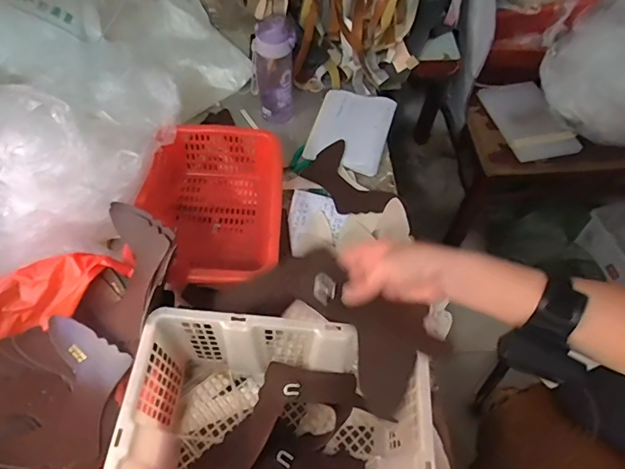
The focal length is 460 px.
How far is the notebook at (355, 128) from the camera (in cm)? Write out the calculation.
Edge pixels: (379, 96), (356, 173)
Physical size ~ 16.9 cm
Apparent size = sqrt((379 - 356)**2 + (173 - 96)**2) = 80 px
Distance from the camera = focal length * physical size / apparent size = 460 * 16.9 / 80 = 97.2 cm
